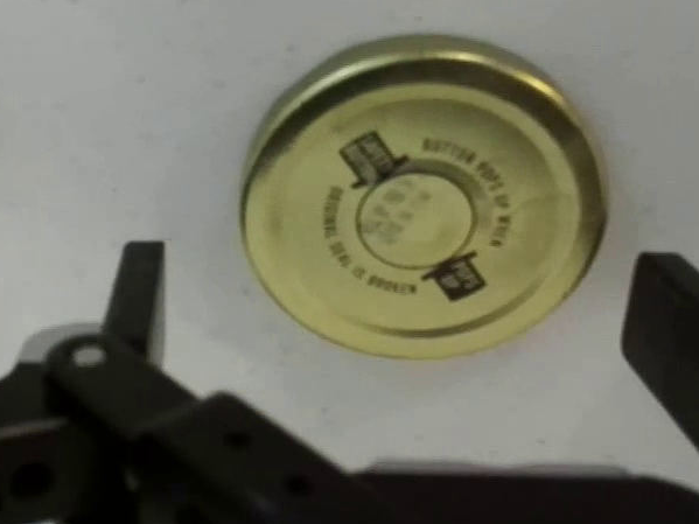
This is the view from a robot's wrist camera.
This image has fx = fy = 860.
the gold lid breadth ... 0.064 m.
depth reading for the gold lid ... 0.154 m.
